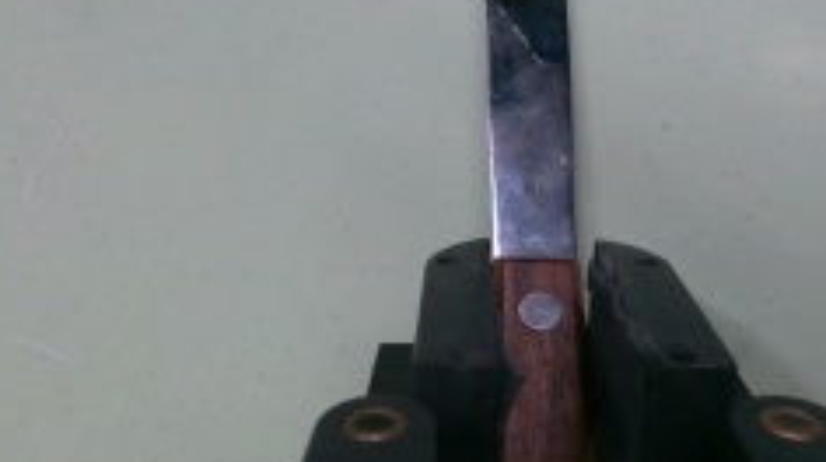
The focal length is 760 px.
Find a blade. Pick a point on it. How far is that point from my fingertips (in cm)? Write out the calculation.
Where the fingertips would meet: at (538, 302), depth: about 11.2 cm
Blade: at (526, 61), depth: about 13.2 cm
Forward = object depth - fingertip depth = 13.2 - 11.2 = 2.0 cm
Right of the fingertips: about 0.0 cm
Down from the fingertips: about -4.1 cm
Straight-line distance = sqrt(forward^2 + right^2 + down^2) = sqrt(2.0^2 + 0.0^2 + (-4.1)^2) = 4.6 cm
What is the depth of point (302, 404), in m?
0.12
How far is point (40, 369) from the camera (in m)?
0.14
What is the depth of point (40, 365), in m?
0.14
